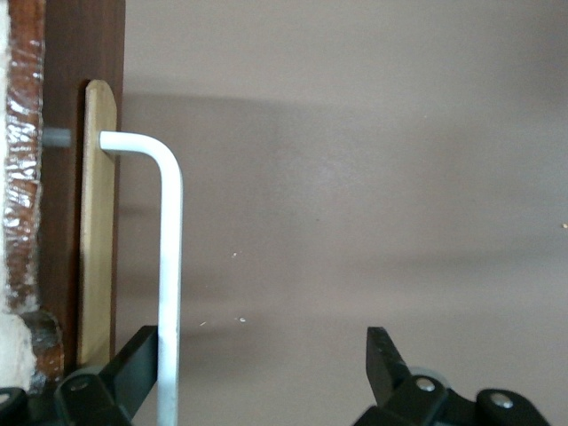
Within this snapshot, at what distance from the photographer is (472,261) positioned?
31.6 cm

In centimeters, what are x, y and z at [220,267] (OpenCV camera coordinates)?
(-5.5, 4.2, 28.6)

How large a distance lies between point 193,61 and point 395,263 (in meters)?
0.245

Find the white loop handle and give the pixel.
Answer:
[169,266]

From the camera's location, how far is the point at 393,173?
12.12 inches

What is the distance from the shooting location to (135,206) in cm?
27.8

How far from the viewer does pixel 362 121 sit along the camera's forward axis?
12.01 inches

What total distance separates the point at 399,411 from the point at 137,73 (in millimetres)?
297

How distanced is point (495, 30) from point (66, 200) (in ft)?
1.259

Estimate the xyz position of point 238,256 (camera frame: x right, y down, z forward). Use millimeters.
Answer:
(-41, 33, 288)

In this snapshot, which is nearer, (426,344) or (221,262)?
(221,262)

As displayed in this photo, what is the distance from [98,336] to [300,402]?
208mm

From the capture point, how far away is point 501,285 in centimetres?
32.0

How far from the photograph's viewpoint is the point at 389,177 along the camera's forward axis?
1.008ft

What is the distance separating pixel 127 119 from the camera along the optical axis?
27.9 centimetres

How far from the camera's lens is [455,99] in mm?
317

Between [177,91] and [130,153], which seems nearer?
[130,153]

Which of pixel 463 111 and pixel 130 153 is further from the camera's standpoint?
pixel 463 111
